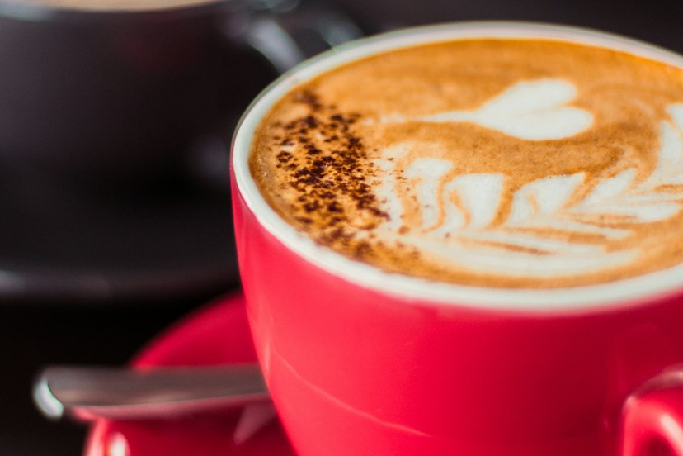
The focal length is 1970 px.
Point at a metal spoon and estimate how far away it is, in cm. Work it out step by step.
Pixel: (143, 391)
Edge pixels: (31, 396), (264, 386)
Size in pixels = √((264 − 31)² + (396 − 386)²) = 233 px
True size ≈ 3.7 cm
Distance from the camera = focal length × true size ÷ size in pixels = 1970 × 3.7 ÷ 233 = 31.3 cm
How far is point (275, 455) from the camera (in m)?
0.318
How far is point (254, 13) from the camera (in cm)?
37.7
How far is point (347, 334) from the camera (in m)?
0.273
